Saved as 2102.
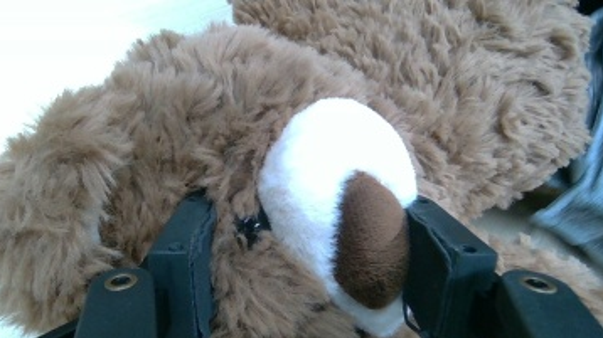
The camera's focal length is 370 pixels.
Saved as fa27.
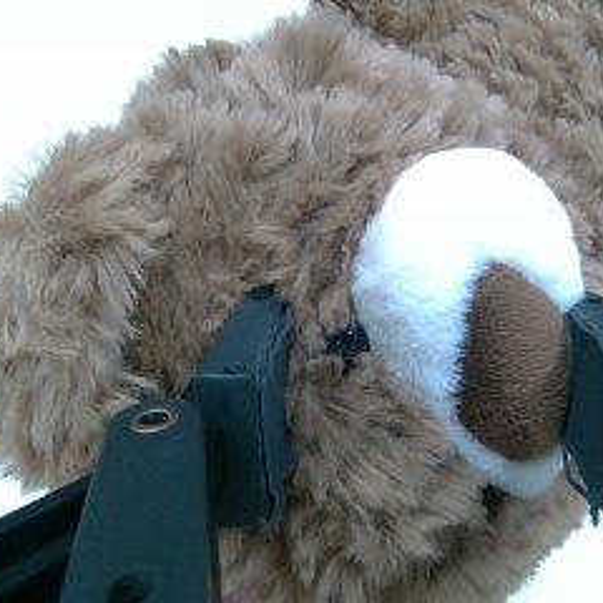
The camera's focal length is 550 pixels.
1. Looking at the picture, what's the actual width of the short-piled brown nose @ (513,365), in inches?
0.7
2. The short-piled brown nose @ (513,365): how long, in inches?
1.2
